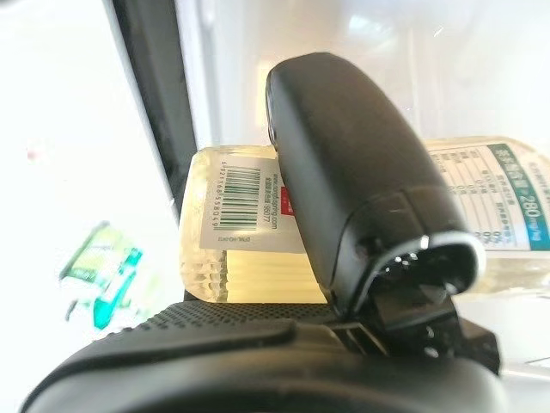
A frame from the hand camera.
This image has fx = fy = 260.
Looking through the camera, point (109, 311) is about 19.6 in away.
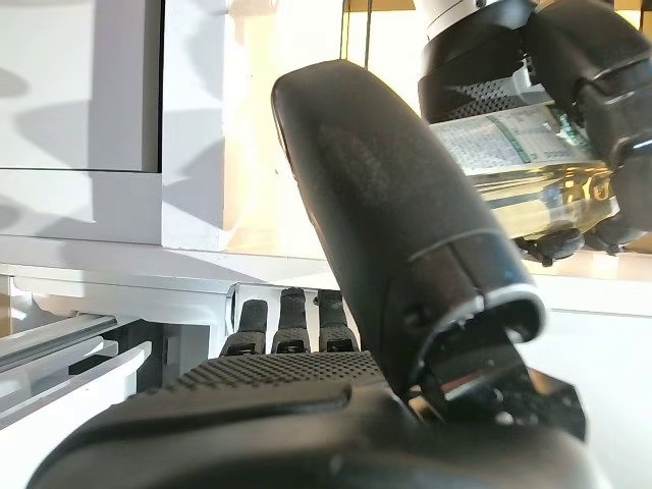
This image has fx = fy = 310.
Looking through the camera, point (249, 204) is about 8.7 in away.
